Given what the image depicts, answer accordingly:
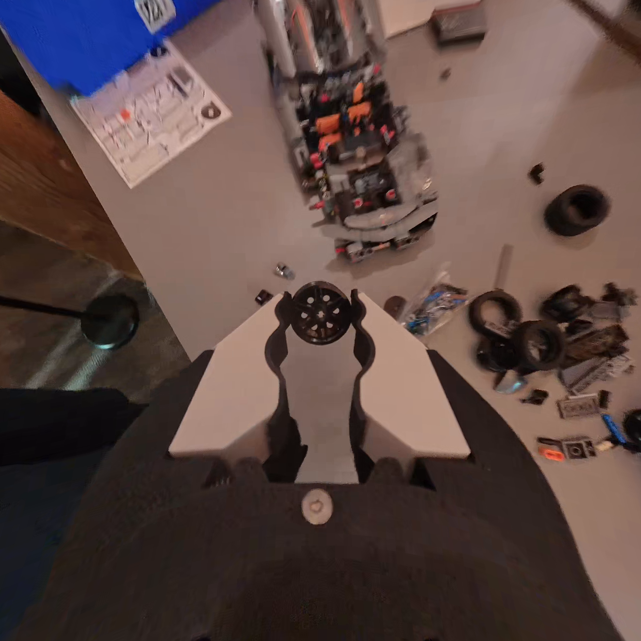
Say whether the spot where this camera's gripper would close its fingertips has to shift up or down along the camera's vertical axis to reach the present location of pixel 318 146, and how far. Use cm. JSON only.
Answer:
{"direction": "up", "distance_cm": 16.1}

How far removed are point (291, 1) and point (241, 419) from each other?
368 millimetres

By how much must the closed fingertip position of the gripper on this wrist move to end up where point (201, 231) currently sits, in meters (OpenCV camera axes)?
(-0.134, -0.085, 0.150)

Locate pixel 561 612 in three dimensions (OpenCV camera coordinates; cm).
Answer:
(3.4, 4.2, 3.8)

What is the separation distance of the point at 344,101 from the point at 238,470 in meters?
0.331

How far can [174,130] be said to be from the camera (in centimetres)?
32.7

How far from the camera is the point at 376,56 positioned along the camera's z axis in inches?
10.63

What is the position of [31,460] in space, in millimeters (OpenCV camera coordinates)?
(-409, 198, 380)

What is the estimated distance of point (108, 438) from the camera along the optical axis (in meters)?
0.449

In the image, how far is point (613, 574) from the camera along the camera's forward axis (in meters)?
0.223

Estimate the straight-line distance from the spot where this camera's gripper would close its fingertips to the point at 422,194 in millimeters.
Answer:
175

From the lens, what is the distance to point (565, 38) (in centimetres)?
31.0

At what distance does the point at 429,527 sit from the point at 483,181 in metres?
0.342

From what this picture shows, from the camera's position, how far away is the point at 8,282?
3.999 feet

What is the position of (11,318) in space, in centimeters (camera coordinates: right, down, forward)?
(-136.3, -0.8, 118.8)

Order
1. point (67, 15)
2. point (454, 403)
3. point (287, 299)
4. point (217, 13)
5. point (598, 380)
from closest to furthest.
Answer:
1. point (454, 403)
2. point (287, 299)
3. point (598, 380)
4. point (67, 15)
5. point (217, 13)

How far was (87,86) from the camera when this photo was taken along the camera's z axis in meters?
0.333

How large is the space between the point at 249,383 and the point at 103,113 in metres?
0.455

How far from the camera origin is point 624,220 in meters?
0.271

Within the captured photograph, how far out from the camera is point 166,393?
3.00 inches

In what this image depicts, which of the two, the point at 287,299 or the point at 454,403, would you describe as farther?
the point at 287,299

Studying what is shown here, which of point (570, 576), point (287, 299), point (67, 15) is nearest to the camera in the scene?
point (570, 576)

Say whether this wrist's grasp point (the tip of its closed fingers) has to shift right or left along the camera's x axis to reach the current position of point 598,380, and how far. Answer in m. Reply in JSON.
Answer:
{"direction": "right", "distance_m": 0.256}

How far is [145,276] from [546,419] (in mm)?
428

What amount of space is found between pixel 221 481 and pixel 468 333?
0.263m

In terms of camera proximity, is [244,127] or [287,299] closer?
[287,299]

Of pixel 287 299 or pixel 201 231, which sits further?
pixel 201 231
